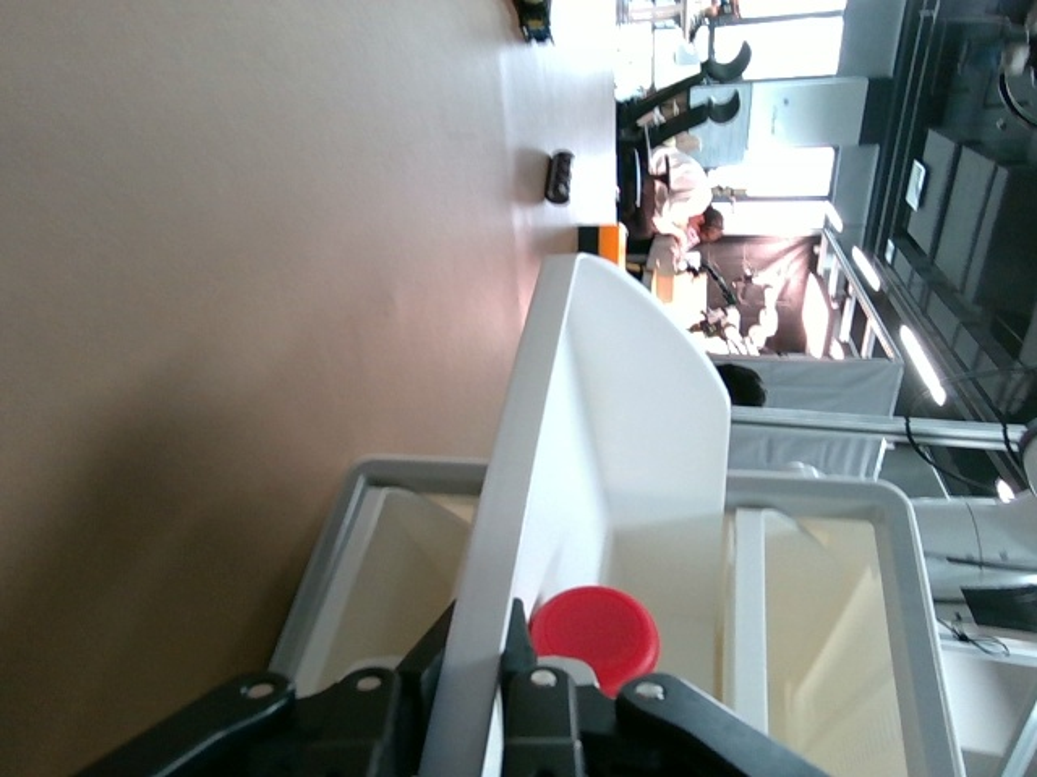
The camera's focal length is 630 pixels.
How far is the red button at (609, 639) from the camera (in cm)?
19.3
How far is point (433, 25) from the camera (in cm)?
43.1
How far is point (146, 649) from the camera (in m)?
0.227
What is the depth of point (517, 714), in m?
0.103
